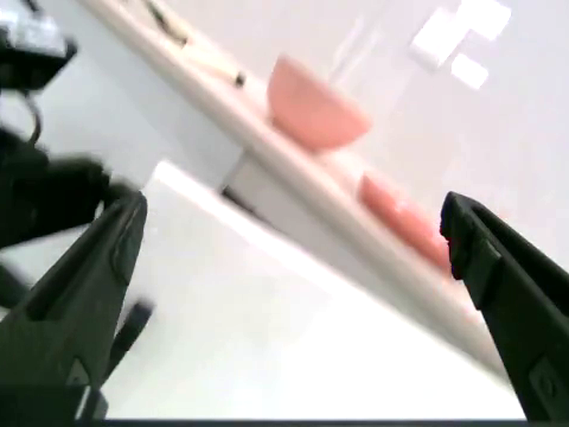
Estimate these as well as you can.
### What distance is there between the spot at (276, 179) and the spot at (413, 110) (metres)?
They're about 0.627 meters apart.

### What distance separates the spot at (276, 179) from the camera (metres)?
Roughly 0.394 meters from the viewpoint.

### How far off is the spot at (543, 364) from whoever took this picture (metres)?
I'd estimate 0.078 meters.

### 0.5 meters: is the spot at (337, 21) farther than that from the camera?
Yes.

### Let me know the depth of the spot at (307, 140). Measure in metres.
0.479 meters from the camera.

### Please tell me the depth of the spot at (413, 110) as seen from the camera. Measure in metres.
It's 0.904 meters away.

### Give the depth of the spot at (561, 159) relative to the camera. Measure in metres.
Roughly 0.813 meters from the viewpoint.

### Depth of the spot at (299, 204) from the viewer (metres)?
Roughly 0.387 meters from the viewpoint.

